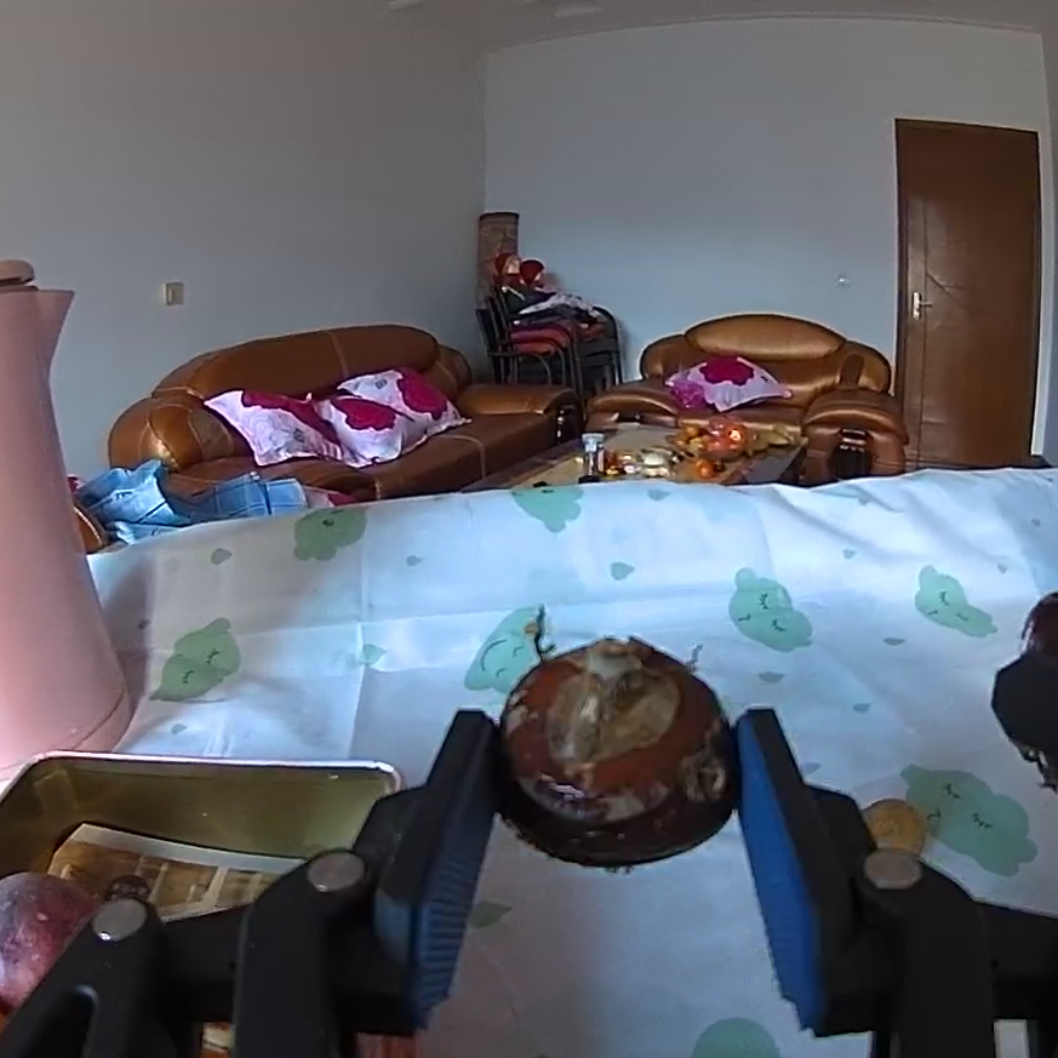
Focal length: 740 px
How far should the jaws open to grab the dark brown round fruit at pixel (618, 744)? 35 millimeters.
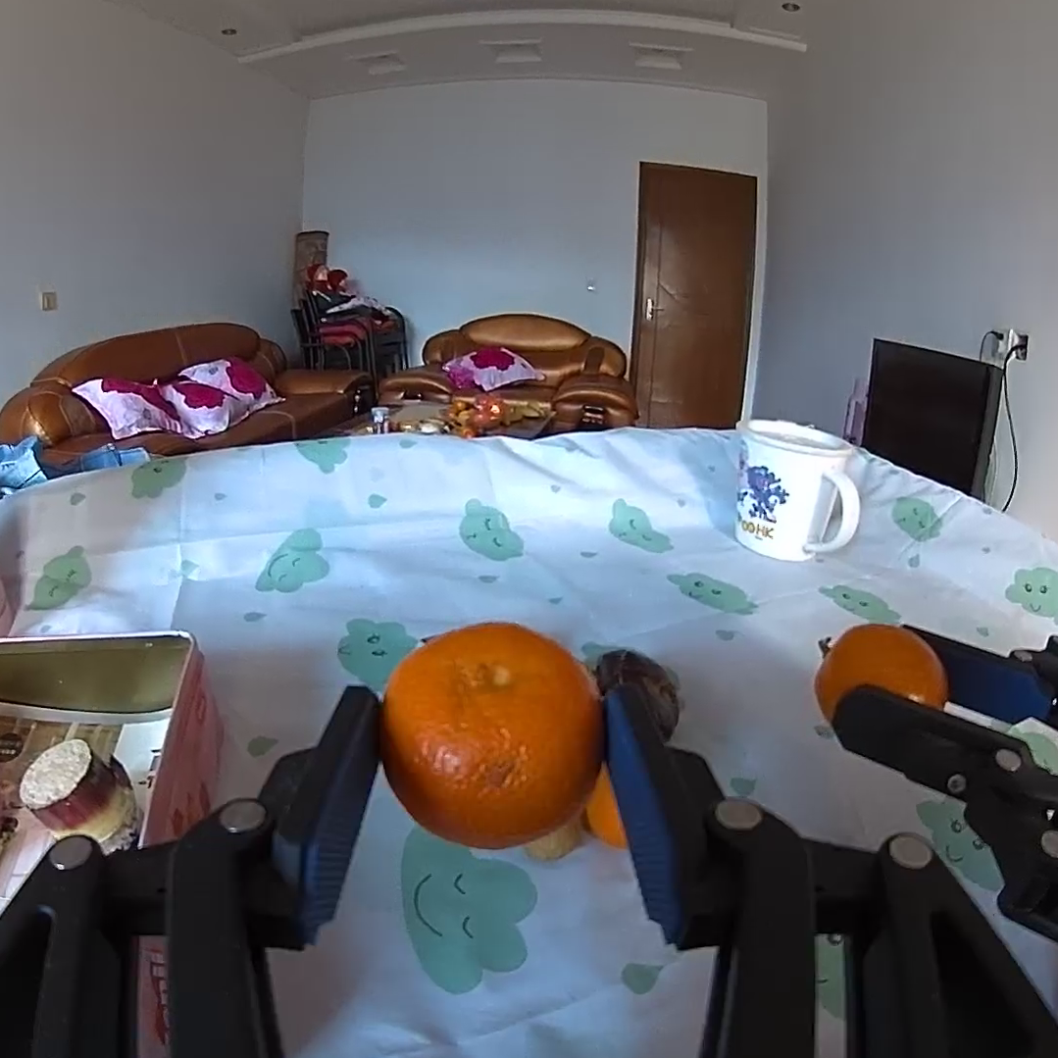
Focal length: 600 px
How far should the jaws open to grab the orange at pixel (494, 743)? 42 millimeters.
